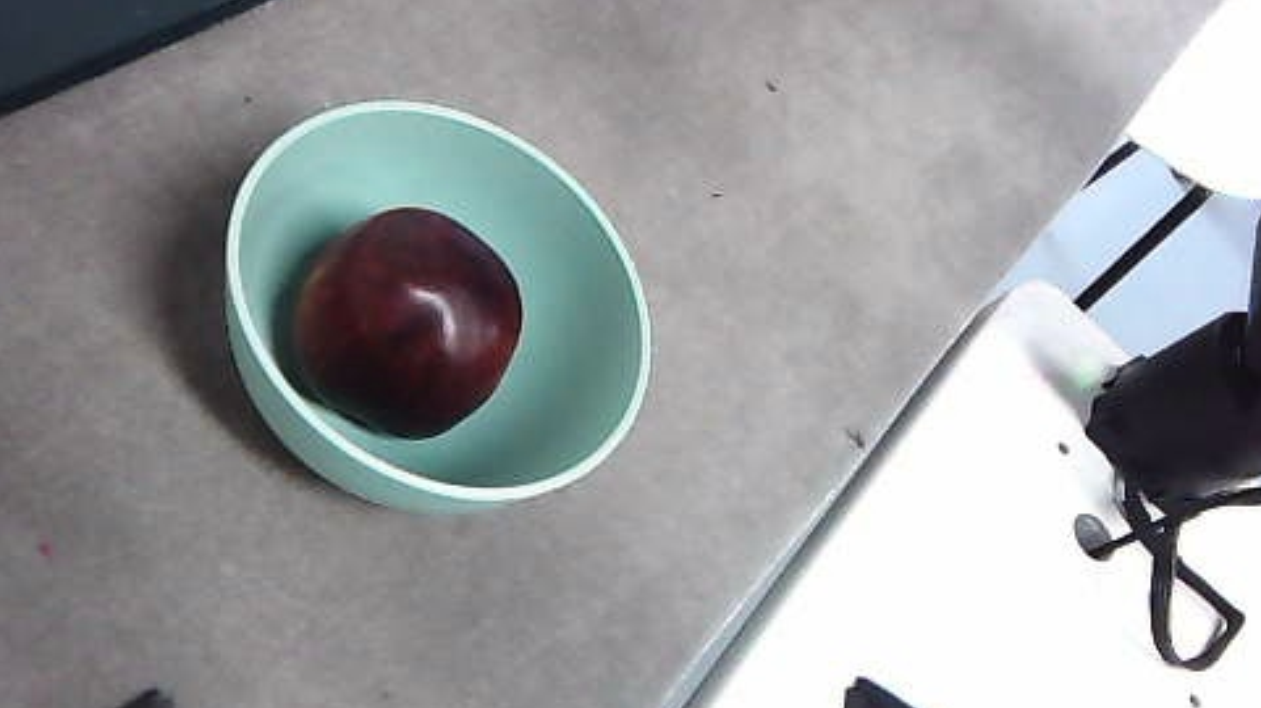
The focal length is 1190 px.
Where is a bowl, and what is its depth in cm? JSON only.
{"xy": [363, 161], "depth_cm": 35.0}
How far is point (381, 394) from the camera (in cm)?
31.7
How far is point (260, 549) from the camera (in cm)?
32.3
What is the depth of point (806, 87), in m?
0.51
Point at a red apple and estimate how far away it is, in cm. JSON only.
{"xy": [407, 310], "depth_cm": 30.7}
